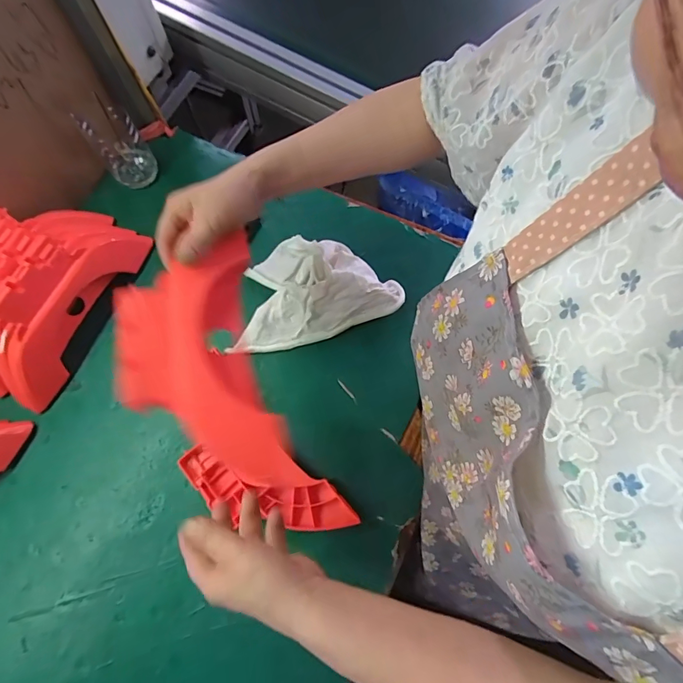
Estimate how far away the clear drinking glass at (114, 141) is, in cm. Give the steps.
Edges: (93, 94), (155, 180)
True size: about 14.4 cm
Size in pixels = sqrt((155 - 93)^2 + (180 - 94)^2) = 106 px
Focal length: about 420 px
Depth = focal length * true size / size in pixels = 420 * 14.4 / 106 = 57.1 cm
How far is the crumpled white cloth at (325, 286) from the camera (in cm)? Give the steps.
Edges: (226, 350), (397, 281)
True size: about 22.8 cm
Size in pixels = sqrt((397 - 226)^2 + (350 - 281)^2) = 184 px
Depth = focal length * true size / size in pixels = 420 * 22.8 / 184 = 52.0 cm
